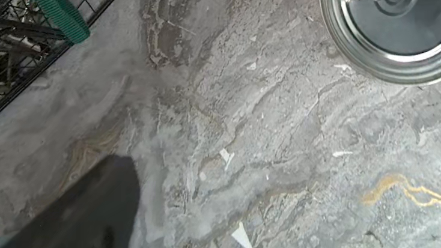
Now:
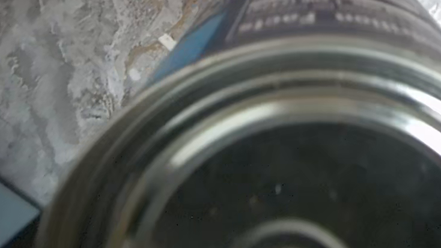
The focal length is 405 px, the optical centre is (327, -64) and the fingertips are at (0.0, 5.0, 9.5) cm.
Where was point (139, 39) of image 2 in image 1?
[208, 152]
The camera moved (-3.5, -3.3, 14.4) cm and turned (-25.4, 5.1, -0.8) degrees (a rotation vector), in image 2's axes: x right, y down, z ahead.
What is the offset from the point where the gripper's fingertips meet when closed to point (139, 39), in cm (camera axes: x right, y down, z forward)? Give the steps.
Match in image 1: (208, 152)
Lens distortion: small, but non-square pixels can throw off triangulation
Estimated depth ≈ 16.7 cm
Right of the camera ≈ -7.8 cm
Down from the camera ≈ 4.0 cm
Offset = (right, down, depth) - fingertips = (-7.8, 4.0, 16.7) - (0.0, 5.0, 9.5) = (-7.8, -1.0, 7.2) cm
Between the fingers? no
